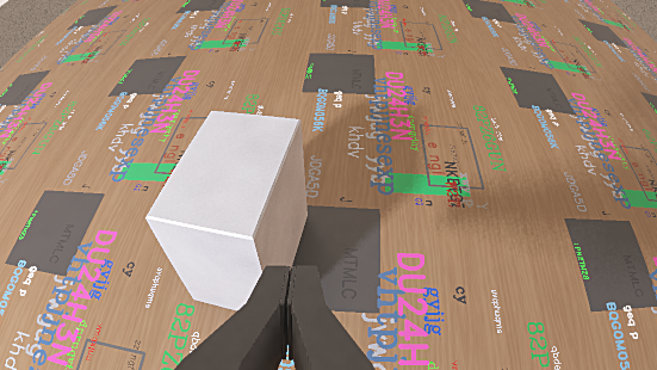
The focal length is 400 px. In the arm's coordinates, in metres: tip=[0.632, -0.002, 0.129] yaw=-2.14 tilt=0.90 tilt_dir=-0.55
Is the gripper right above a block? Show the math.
Block: at (233, 205)
Spot straight below the gripper: (303, 362)
Gap right in the image ≈ -0.025 m
Gap up in the image ≈ 0.040 m
Image right, in the arm's axes = (cos(yaw), sin(yaw)) = (cos(-2.14), sin(-2.14)) = (-0.539, -0.842)
Image up, in the arm's axes = (-sin(yaw), cos(yaw)) = (0.842, -0.539)
Move = gap right × image right + gap up × image up = -0.025 × (-0.539, -0.842) + 0.040 × (0.842, -0.539) = (0.047, -0.001) m
Target = tip + move = (0.632, -0.002) + (0.047, -0.001) = (0.679, -0.003) m
Length of the move = √(0.047² + (-0.001)²) = 0.047 m
Lined up (within 0.02 m)? 0.047 ≥ 0.02, so no
